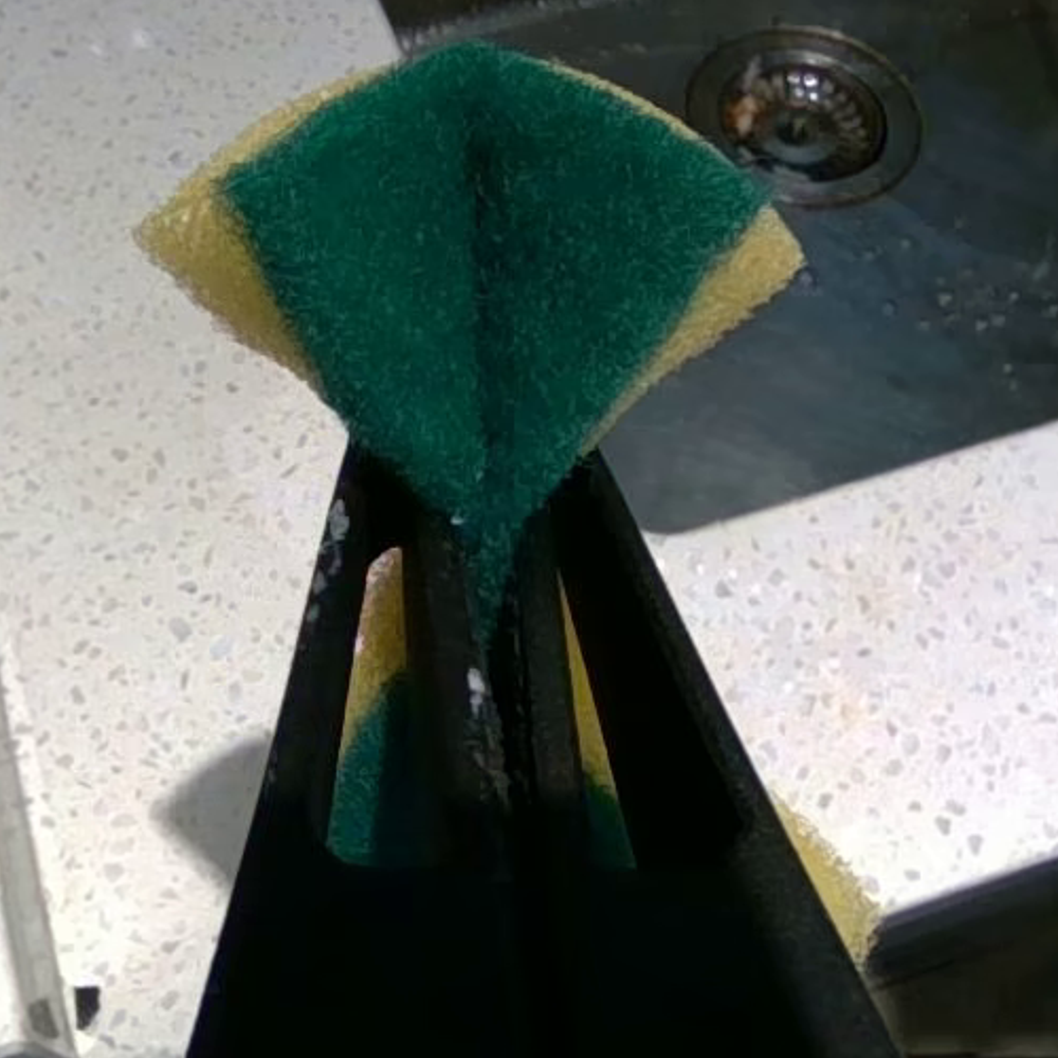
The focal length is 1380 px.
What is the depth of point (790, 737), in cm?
31.5
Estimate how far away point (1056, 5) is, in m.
0.733
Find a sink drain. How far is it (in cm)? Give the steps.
Position in the image: (800, 104)
Edge pixels: (729, 44), (896, 180)
Apparent span = sqrt((896 - 729)**2 + (180 - 44)**2) = 215 px
True span ~ 11.3 cm
Depth = focal length * true span / apparent span = 1380 * 11.3 / 215 = 72.5 cm
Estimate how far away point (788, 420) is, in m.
0.614
